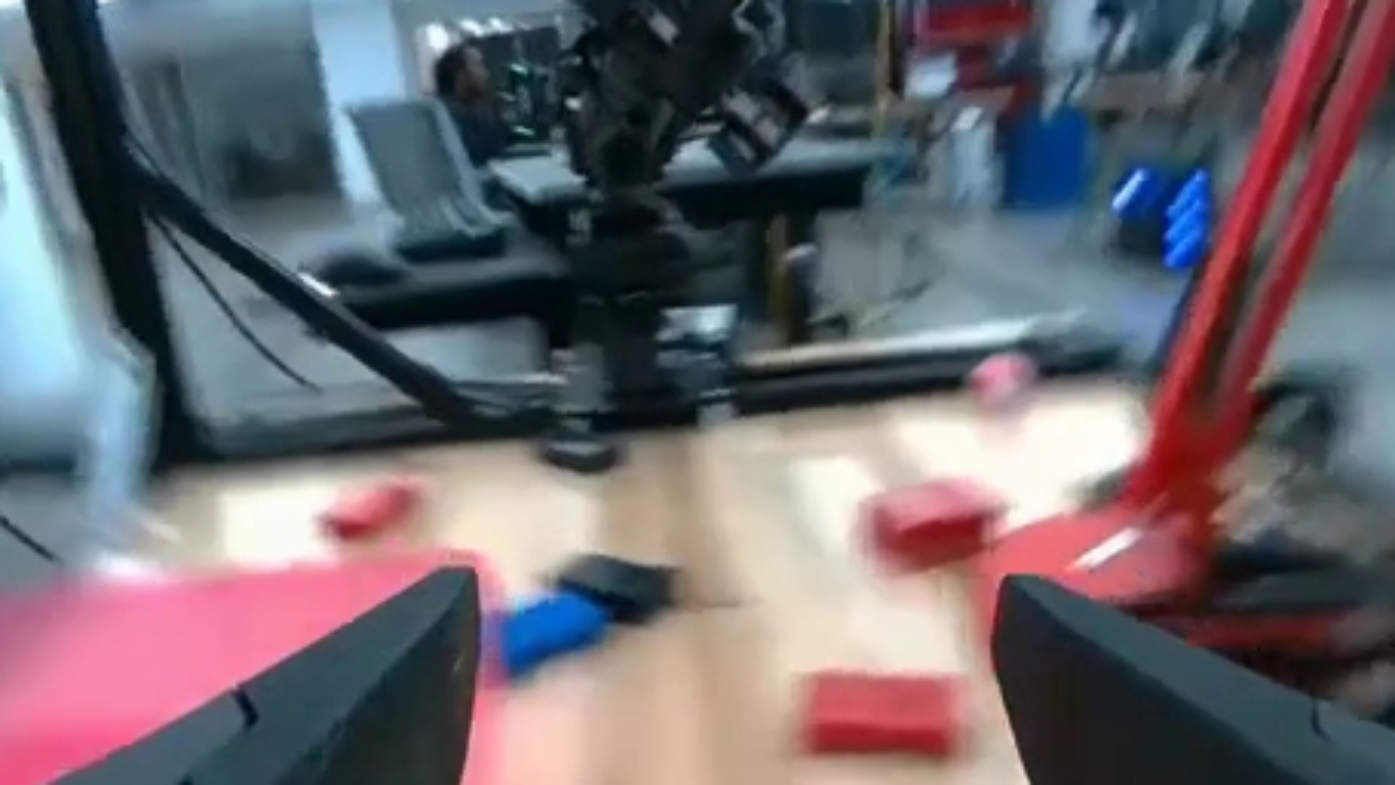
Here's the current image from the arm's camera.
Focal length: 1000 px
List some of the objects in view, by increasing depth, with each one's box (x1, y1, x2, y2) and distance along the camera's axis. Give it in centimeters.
1. red block: [800, 672, 963, 757], 37.8 cm
2. blue and black object: [497, 592, 610, 681], 46.4 cm
3. red block: [862, 478, 1006, 573], 50.8 cm
4. red block: [322, 478, 420, 543], 61.9 cm
5. pink round object: [969, 353, 1036, 405], 72.8 cm
6. black desk: [331, 236, 573, 350], 112.6 cm
7. gray office chair: [350, 98, 509, 264], 150.8 cm
8. blue and black object: [1110, 166, 1214, 273], 495.5 cm
9. blue bin: [999, 110, 1095, 212], 570.3 cm

